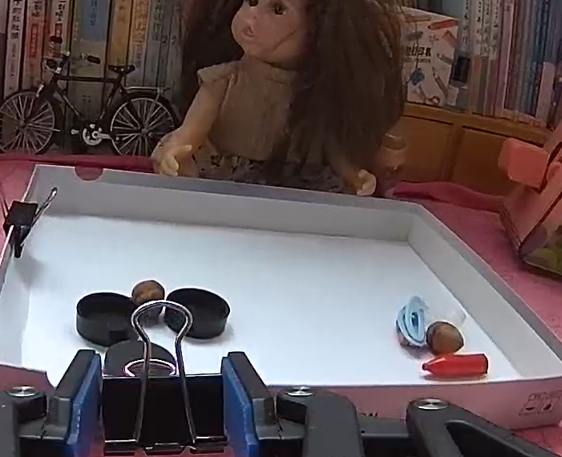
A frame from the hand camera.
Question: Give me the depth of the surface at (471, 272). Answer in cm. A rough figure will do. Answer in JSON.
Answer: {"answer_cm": 40}

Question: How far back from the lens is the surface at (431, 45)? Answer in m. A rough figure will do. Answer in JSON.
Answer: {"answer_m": 0.60}

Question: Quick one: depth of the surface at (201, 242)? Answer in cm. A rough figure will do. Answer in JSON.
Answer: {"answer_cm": 40}

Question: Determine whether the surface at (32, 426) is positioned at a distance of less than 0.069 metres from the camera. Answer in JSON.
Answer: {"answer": false}

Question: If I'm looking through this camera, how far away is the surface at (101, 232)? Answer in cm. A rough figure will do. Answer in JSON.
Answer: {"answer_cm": 38}

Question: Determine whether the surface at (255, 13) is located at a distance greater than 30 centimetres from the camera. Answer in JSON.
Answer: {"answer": true}

